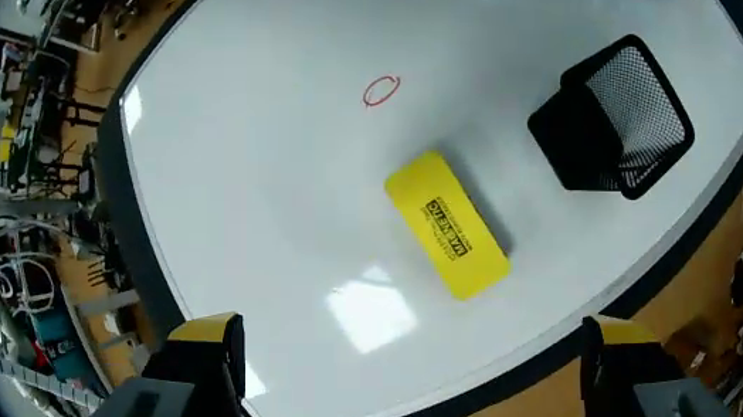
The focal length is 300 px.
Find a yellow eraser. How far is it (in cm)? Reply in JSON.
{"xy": [426, 192], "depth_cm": 21.7}
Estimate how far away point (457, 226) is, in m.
0.213
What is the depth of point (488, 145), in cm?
23.6
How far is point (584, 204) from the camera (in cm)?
22.5
